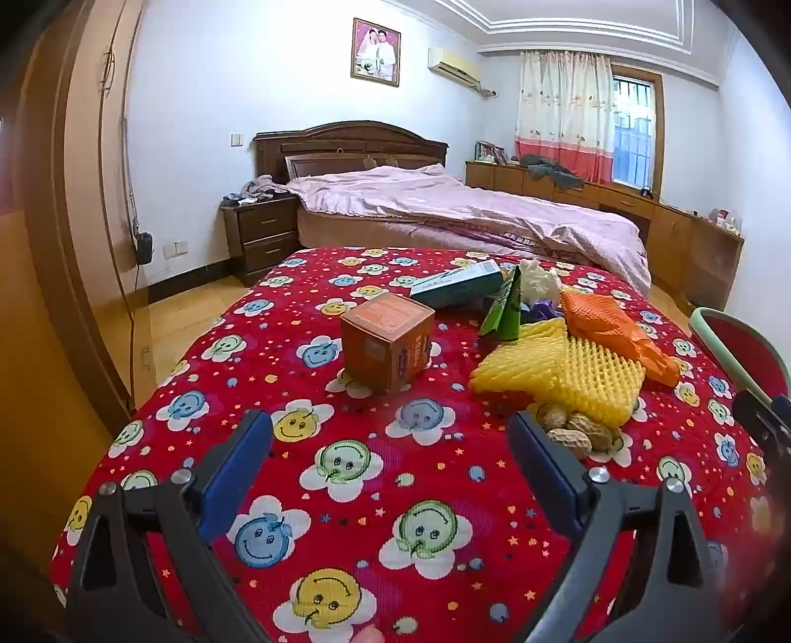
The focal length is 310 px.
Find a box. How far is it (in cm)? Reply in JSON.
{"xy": [385, 333], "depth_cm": 17.6}
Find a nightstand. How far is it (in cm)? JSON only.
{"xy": [262, 231], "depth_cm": 163.6}
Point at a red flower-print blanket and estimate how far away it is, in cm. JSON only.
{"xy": [394, 512], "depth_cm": 12.1}
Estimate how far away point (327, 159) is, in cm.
200.1
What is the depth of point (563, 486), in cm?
6.3
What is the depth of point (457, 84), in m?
2.63
